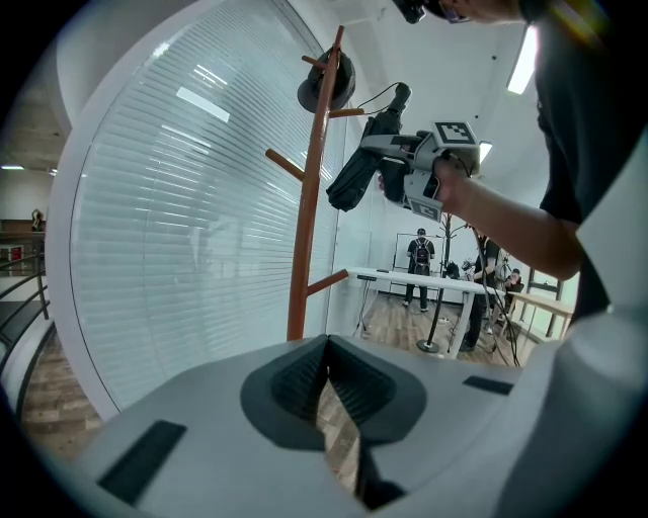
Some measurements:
Compared with the surface at (415, 313), is the stand at pixel (310, 212) farther from the camera? Write 1 for yes and 0 for no.
0
Estimate the distance between the camera and the umbrella at pixel (370, 163). [centimetres]
25.5 cm
Work out how far the surface at (281, 248) is from the camera's viewpoint. [centimetres]
56.7 cm
I'm trying to figure out if the surface at (309, 125) or the surface at (423, 197) is closer to the camera. Which?
the surface at (423, 197)
